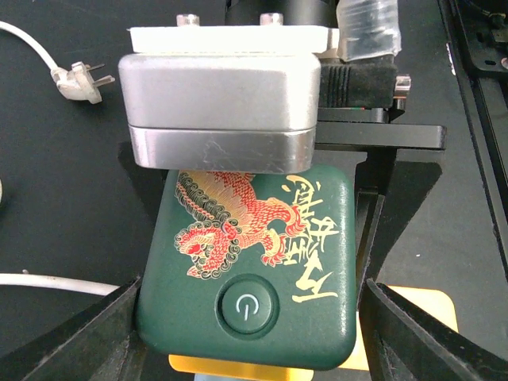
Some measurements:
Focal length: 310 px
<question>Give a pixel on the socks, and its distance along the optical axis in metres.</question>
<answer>I can't see the socks here.</answer>
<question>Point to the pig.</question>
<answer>The camera can't see the pig from here.</answer>
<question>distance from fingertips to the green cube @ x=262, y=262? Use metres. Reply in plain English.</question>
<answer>approx 0.020 meters</answer>
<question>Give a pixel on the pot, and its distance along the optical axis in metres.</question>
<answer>No pot in view, so I can't say.</answer>
